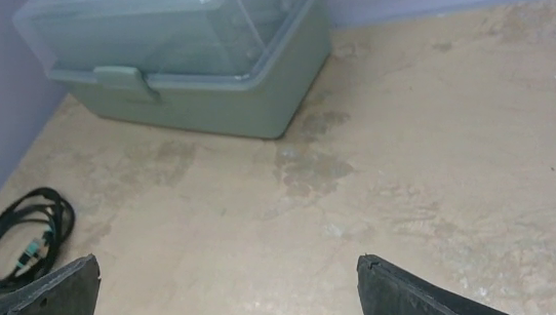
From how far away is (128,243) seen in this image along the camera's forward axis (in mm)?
553

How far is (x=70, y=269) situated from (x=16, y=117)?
0.82m

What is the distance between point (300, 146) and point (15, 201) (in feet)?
1.51

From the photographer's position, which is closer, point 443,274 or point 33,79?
point 443,274

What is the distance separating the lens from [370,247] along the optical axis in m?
0.44

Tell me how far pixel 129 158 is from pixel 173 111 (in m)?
0.12

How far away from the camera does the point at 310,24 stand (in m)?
0.58

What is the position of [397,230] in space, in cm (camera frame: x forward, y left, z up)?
(44.5, -11.5, -7.2)

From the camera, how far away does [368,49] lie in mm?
638

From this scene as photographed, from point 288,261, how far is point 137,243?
20.7 centimetres

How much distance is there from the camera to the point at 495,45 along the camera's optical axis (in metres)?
0.56

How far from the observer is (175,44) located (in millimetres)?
500

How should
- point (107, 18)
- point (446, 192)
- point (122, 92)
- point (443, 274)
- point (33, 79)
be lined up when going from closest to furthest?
point (443, 274) < point (446, 192) < point (107, 18) < point (122, 92) < point (33, 79)

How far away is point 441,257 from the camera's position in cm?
41.4

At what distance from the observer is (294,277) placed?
0.45 metres

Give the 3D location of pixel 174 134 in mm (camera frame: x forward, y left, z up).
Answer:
(663, 156, 34)

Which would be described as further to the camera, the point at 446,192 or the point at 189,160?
the point at 189,160

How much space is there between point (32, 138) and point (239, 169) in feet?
1.64

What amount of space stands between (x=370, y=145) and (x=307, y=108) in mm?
115

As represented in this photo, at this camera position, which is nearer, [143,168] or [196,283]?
[196,283]

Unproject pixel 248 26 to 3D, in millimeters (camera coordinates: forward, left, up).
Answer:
(476, 32, 138)

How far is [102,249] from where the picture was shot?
562mm

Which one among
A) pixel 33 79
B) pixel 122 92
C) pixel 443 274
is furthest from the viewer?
pixel 33 79
